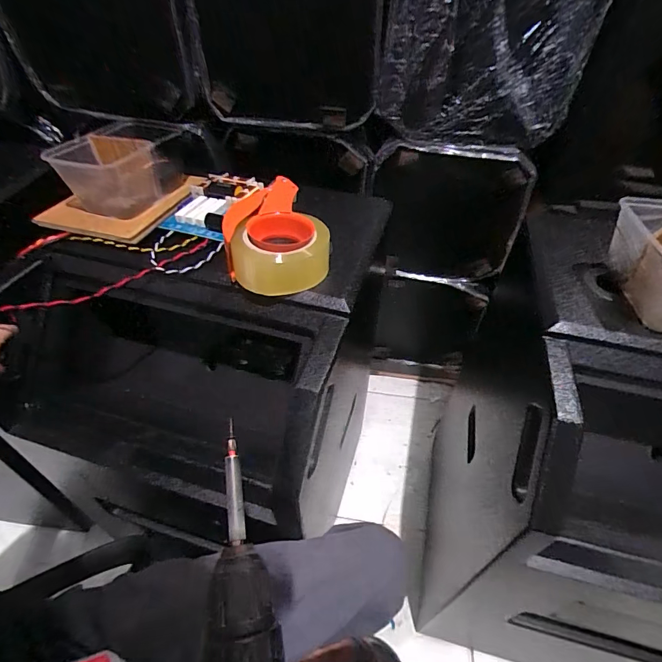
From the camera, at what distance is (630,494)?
57.6 centimetres

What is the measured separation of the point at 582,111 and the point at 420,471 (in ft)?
3.004

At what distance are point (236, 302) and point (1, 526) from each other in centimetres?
96.8

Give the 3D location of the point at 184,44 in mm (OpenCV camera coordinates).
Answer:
(-280, -549, 775)

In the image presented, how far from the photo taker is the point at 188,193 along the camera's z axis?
0.612 m

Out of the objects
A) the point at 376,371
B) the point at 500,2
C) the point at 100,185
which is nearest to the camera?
the point at 100,185

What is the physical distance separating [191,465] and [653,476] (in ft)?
2.099

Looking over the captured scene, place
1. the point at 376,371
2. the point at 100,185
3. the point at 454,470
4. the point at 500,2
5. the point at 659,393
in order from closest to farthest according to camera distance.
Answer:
the point at 659,393 < the point at 100,185 < the point at 500,2 < the point at 454,470 < the point at 376,371

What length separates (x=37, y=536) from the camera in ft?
3.258

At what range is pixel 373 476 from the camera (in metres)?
1.081

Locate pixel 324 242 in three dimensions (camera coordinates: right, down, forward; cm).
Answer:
(-0.8, -10.7, 48.5)

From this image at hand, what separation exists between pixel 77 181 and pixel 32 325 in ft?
0.697

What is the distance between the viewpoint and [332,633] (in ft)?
1.484

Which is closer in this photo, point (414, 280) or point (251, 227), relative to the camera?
point (251, 227)

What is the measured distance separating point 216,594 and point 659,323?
0.511m

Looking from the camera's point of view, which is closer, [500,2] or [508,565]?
[508,565]

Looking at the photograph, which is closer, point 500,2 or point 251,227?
point 251,227

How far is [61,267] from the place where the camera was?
548 millimetres

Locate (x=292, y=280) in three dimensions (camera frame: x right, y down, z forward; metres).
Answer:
(-0.047, -0.062, 0.499)

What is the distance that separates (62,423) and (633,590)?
727mm

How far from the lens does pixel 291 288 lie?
51.0cm

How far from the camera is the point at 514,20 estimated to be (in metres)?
0.691

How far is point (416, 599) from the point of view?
0.873m
